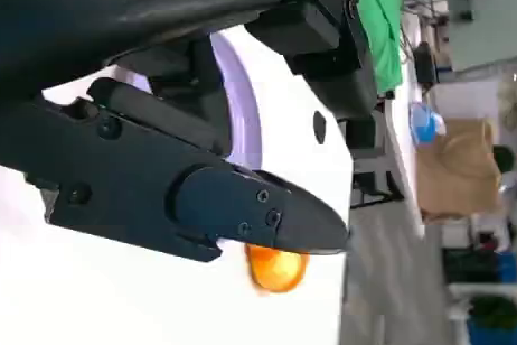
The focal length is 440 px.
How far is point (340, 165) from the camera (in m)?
0.821
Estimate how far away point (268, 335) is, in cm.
47.7
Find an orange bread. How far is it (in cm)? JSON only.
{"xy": [273, 268], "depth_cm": 45.7}
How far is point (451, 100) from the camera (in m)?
5.570
